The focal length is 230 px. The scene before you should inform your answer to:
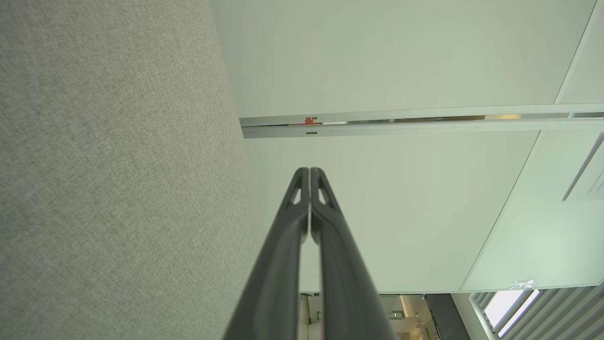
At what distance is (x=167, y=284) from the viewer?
0.677 ft

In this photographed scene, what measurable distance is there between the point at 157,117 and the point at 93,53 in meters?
0.066

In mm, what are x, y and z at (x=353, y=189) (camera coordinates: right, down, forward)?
(192, 104, 873)

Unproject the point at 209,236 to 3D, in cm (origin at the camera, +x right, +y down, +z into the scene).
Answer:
(-11.6, 9.2, 28.1)

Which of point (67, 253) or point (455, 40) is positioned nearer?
point (67, 253)

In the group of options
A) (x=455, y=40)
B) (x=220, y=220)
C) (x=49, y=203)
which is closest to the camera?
(x=49, y=203)

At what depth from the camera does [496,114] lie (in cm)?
68.8

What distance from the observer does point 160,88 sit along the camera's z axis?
204 mm

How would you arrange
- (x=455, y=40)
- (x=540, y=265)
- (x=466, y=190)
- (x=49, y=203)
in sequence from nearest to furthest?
(x=49, y=203)
(x=455, y=40)
(x=466, y=190)
(x=540, y=265)

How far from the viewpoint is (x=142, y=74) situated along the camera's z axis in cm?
18.4

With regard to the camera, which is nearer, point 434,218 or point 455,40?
point 455,40

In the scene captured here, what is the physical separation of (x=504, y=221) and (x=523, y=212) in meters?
0.076

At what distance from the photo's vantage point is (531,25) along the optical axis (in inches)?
21.54

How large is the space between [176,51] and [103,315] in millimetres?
233

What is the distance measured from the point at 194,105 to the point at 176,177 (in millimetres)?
88

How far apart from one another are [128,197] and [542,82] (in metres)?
0.972

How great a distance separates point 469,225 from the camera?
3.139 feet

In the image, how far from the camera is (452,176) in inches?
32.47

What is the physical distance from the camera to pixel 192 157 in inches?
9.91

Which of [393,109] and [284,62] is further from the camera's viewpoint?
[393,109]

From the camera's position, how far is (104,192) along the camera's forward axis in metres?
0.150

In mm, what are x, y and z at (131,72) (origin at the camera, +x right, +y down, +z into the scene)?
(-133, -70, 173)

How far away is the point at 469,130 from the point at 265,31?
0.687 metres
